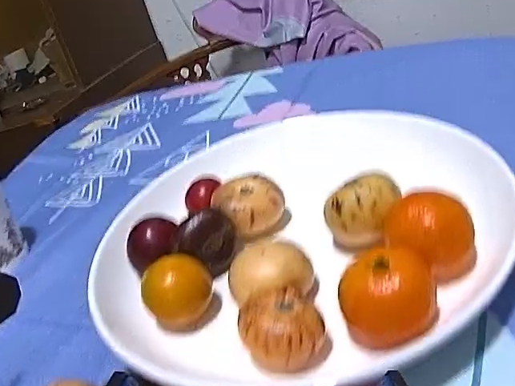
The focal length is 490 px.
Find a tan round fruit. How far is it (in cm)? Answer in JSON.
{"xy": [267, 264], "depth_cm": 24.6}
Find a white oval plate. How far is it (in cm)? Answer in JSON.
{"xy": [307, 156], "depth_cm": 36.8}
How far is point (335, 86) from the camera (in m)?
0.495
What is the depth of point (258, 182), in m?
0.310
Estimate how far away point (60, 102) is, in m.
1.143
